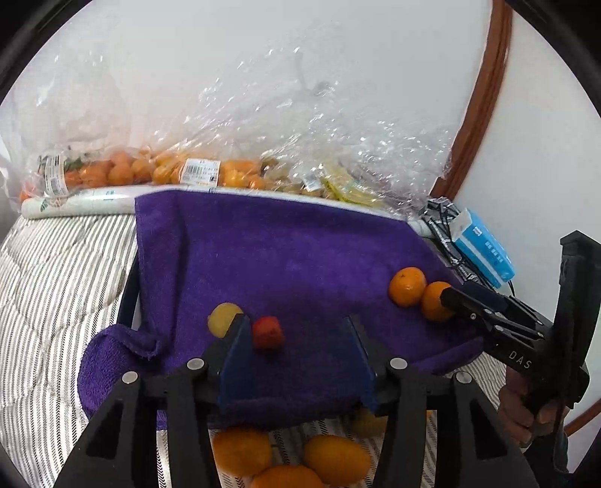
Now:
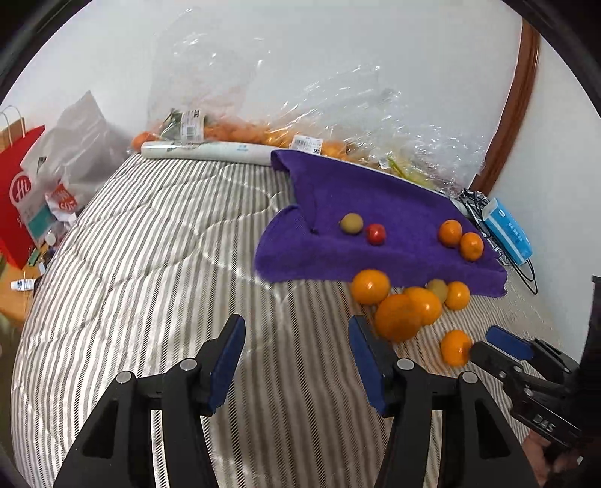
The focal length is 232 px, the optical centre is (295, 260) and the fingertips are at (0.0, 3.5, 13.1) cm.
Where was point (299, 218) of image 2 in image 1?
[117, 347]
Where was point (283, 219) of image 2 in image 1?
[96, 352]
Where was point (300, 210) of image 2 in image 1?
[126, 324]
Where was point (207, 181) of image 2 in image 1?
[70, 252]
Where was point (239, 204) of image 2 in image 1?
[87, 292]
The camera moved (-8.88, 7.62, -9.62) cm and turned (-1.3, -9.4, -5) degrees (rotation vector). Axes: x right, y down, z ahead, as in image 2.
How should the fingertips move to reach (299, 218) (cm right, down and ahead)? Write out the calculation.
In image 1: (117, 347)
Lens distortion: too large to triangulate
Estimated depth ≈ 19.8 cm
Right of the camera = (x − centre x) × depth ÷ focal length = (299 − 295) × 19.8 ÷ 232 = 0.3 cm
Down from the camera = (y − centre y) × depth ÷ focal length = (218 − 260) × 19.8 ÷ 232 = -3.6 cm
From the fingertips = (right, down, depth) − fingertips = (0.3, -3.6, 19.8) − (0.0, 3.5, 13.1) = (0.3, -7.1, 6.7) cm
Would the fingertips close on that exact spot? no
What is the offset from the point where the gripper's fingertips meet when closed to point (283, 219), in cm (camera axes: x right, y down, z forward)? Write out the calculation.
In image 1: (96, 352)
Lens distortion: too large to triangulate
Estimated depth ≈ 19.3 cm
Right of the camera = (x − centre x) × depth ÷ focal length = (283 − 295) × 19.3 ÷ 232 = -1.0 cm
Down from the camera = (y − centre y) × depth ÷ focal length = (219 − 260) × 19.3 ÷ 232 = -3.4 cm
From the fingertips = (right, down, depth) − fingertips = (-1.0, -3.4, 19.3) − (0.0, 3.5, 13.1) = (-1.0, -6.9, 6.2) cm
Would the fingertips close on that exact spot? no
